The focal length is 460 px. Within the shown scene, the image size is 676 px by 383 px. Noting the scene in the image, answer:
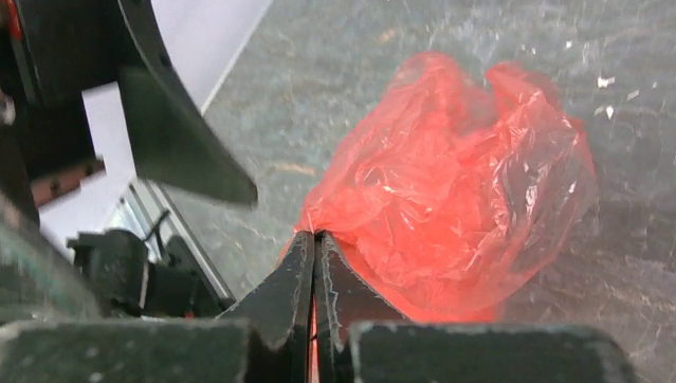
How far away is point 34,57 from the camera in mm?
183

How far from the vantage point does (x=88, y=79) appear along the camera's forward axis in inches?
8.17

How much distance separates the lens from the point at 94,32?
20.7 cm

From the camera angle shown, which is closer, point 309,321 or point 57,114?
point 309,321

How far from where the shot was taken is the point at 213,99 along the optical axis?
2.262ft

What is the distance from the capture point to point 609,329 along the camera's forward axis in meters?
0.283

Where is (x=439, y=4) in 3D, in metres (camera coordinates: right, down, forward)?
(0.102, -0.189, 0.464)

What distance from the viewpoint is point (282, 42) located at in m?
0.622

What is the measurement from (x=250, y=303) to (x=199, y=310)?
46.4 cm

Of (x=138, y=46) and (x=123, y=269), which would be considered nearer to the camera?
(x=138, y=46)

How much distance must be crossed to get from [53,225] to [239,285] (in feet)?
1.380

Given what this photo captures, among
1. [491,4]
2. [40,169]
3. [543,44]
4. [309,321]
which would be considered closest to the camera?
[309,321]

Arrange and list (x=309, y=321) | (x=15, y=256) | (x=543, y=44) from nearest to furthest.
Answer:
(x=309, y=321), (x=15, y=256), (x=543, y=44)

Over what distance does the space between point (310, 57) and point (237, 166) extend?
0.387 metres

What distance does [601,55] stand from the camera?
0.343 m

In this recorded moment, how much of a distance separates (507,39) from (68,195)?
358 millimetres

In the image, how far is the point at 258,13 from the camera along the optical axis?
694 millimetres

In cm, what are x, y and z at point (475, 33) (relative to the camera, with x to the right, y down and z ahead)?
(12.6, -14.5, 42.3)

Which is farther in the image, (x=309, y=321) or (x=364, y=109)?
(x=364, y=109)

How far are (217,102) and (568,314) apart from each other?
54.6cm

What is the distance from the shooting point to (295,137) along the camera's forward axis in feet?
1.753

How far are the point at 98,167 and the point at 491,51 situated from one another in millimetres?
331

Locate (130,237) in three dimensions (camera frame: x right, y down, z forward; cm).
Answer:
(-21.8, 4.8, 47.0)
